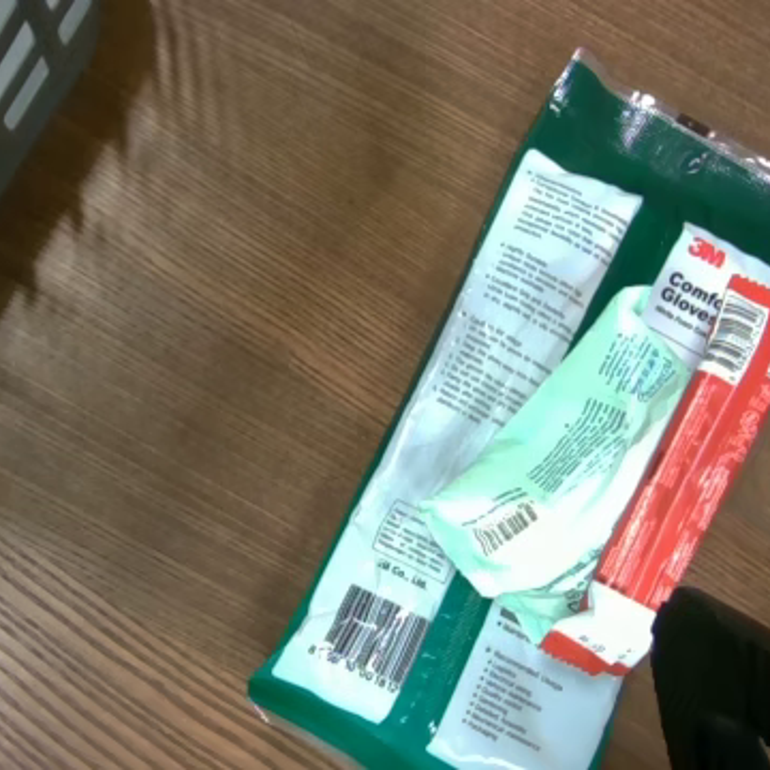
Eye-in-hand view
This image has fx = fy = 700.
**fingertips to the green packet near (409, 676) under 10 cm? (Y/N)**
N

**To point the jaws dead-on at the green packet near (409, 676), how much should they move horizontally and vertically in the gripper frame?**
right: 4.6 cm and down: 14.8 cm

